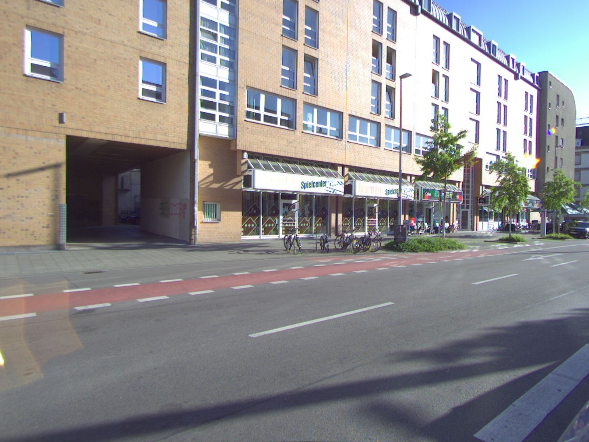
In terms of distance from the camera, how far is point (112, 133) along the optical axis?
50.5 ft

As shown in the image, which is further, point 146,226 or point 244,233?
point 146,226

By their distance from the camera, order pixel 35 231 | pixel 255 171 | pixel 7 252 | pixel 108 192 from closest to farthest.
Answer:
pixel 7 252 < pixel 35 231 < pixel 255 171 < pixel 108 192

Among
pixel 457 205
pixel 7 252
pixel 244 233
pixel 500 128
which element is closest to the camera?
pixel 7 252

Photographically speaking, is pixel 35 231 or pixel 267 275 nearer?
pixel 267 275

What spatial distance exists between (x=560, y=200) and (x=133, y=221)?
38206 mm

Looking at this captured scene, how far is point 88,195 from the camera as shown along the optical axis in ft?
96.7

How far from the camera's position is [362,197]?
86.6 ft

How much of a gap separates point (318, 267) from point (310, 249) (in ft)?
17.8

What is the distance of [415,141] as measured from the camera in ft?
93.7

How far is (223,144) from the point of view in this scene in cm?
1920

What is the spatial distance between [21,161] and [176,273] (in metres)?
8.32

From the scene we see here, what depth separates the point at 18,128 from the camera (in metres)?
13.5

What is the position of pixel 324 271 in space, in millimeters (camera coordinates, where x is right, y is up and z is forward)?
(871, -1390, 10446)

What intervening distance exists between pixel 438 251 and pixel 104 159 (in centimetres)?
1975

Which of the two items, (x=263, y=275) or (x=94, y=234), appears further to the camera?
(x=94, y=234)

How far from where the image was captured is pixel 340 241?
57.3 ft

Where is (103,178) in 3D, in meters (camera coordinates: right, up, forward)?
(-15.35, 3.30, 30.09)

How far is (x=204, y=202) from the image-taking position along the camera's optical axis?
1882 cm

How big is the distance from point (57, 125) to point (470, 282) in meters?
15.2

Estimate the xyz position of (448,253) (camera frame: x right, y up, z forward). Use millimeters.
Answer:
(6921, -1426, 16101)

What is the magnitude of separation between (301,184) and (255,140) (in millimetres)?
3517

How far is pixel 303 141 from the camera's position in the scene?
21.6 m
